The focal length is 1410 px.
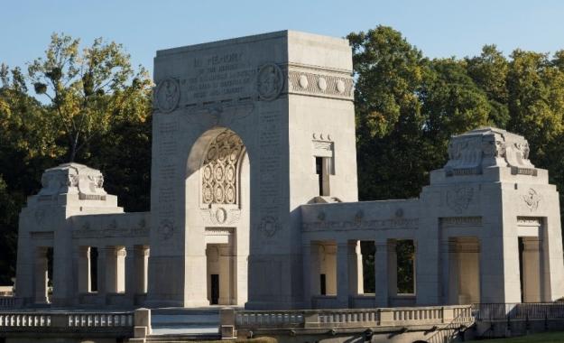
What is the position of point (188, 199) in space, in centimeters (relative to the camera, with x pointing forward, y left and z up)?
(6556, 436, -128)

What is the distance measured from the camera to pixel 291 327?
48.2 metres

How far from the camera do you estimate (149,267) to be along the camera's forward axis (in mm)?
66375

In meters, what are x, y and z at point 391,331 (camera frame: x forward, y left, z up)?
(49.16, -3.80, -5.57)

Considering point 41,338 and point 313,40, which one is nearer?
point 41,338

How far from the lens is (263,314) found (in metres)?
48.2

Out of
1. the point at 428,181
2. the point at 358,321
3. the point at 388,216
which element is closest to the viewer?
the point at 358,321

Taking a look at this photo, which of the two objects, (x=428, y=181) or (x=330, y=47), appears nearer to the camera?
(x=330, y=47)

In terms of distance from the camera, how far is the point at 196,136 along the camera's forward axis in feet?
214

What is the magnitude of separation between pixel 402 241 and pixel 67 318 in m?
31.7

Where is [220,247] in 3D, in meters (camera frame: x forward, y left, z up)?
(68.62, 2.98, -3.70)

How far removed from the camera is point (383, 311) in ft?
161

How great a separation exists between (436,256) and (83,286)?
21886 millimetres

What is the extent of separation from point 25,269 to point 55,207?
396 cm

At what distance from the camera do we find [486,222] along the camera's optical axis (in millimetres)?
54312

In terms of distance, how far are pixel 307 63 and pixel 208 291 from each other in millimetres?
12547

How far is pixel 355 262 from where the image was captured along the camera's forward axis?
61062 mm

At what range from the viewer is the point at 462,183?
55031 mm

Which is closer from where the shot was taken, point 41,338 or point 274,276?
point 41,338

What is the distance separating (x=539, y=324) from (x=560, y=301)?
3435mm

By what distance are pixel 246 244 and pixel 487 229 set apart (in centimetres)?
1724

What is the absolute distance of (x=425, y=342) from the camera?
4981cm

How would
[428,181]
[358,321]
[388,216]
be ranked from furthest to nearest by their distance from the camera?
1. [428,181]
2. [388,216]
3. [358,321]
